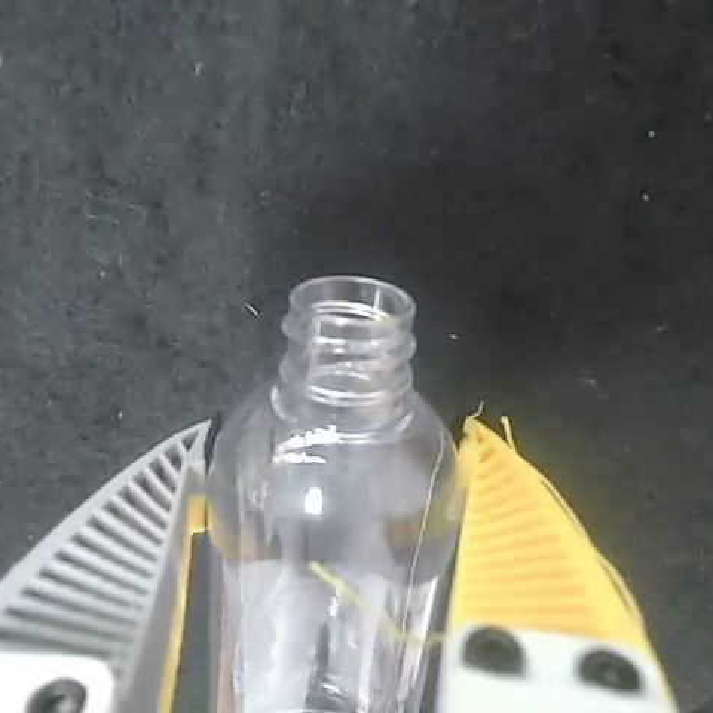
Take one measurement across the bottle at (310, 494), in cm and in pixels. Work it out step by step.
Real size ≈ 4.5 cm
Endpoints: (208, 494), (464, 494)
Size in the image = 464 - 208 = 256 px
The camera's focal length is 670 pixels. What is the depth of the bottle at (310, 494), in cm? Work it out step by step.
Distance = focal length · real size / size in the image = 670 · 4.5 / 256 = 11.8 cm
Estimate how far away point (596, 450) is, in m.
0.164
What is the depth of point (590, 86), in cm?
12.9
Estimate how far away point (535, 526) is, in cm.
10.4
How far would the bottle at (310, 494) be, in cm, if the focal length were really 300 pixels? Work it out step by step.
Distance = focal length · real size / size in the image = 300 · 4.5 / 256 = 5.3 cm
